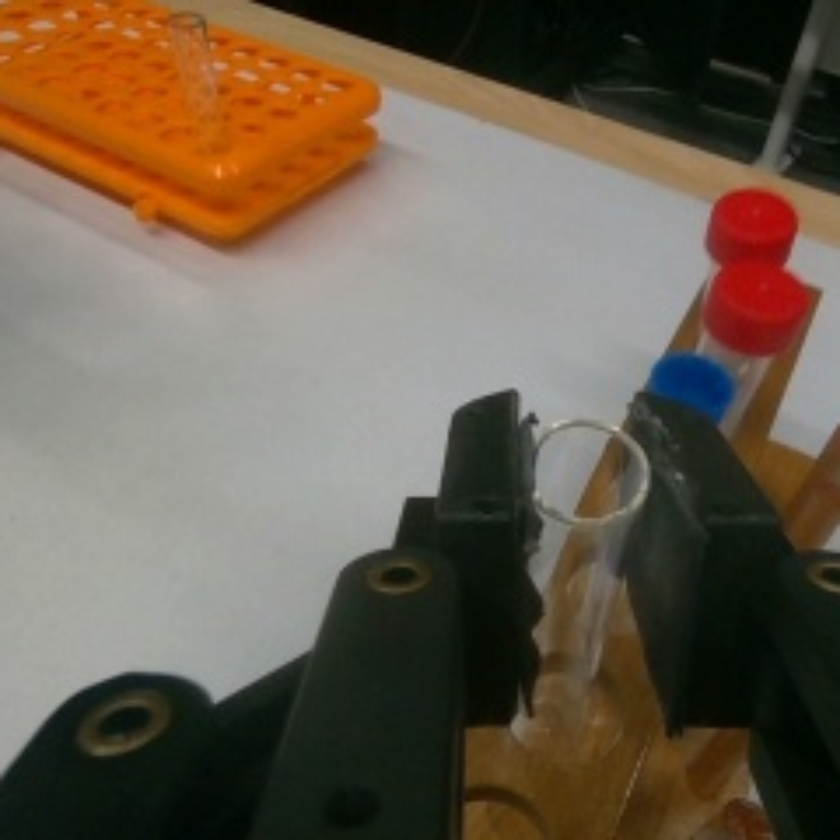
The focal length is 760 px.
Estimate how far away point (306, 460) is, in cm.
28.9
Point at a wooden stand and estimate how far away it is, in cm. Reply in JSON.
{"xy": [656, 789], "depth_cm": 20.1}
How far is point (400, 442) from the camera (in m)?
0.298
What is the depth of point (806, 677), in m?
0.062
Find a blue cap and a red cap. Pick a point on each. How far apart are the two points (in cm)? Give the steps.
Blue cap: pixel (687, 376), depth ≈ 15.0 cm
Red cap: pixel (754, 306), depth ≈ 15.9 cm
Offset in the image plane ≈ 2.2 cm
Depth offset = 15.9 - 15.0 = 0.9 cm
Total distance = sqrt(offset in the image plane^2 + depth offset^2) = sqrt(2.2^2 + 0.9^2) = 2.4 cm
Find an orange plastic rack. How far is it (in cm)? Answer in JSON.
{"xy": [61, 85], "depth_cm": 38.6}
